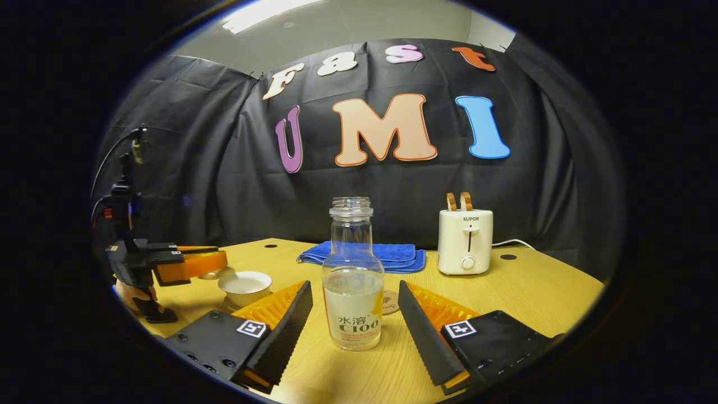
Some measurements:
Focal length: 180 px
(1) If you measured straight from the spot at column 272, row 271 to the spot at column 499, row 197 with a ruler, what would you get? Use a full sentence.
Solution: Between the spot at column 272, row 271 and the spot at column 499, row 197, the distance is 745 mm.
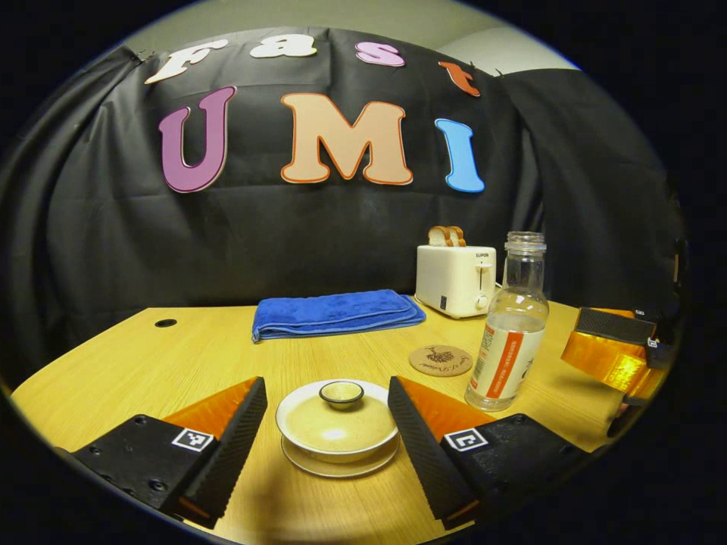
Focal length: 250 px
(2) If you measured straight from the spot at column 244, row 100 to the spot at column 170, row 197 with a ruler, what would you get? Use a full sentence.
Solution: Between the spot at column 244, row 100 and the spot at column 170, row 197, the distance is 369 mm.
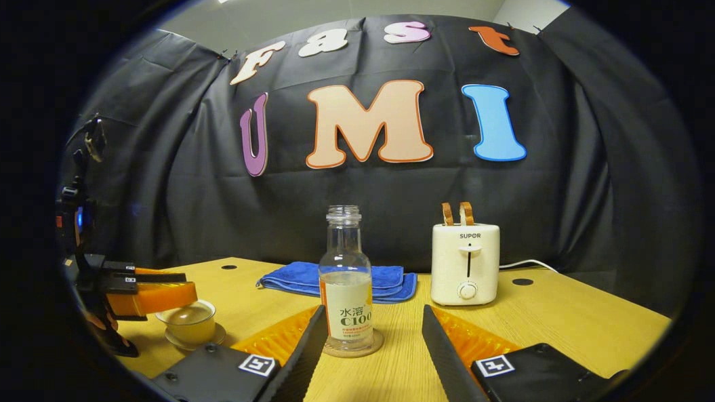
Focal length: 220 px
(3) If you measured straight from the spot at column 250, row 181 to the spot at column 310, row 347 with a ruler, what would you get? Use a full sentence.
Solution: Between the spot at column 250, row 181 and the spot at column 310, row 347, the distance is 789 mm.
